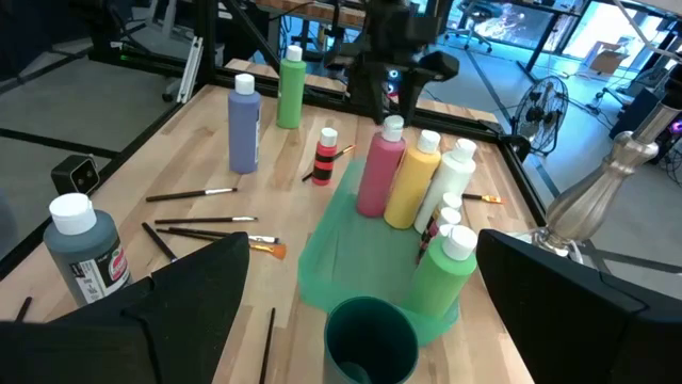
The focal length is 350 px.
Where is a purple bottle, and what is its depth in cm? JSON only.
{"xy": [245, 97], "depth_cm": 51.2}
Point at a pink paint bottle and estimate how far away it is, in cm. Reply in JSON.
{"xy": [387, 147], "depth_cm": 47.6}
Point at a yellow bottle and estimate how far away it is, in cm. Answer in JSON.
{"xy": [420, 160], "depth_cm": 47.2}
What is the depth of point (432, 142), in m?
0.466
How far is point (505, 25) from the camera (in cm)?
452.7
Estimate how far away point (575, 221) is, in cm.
41.9
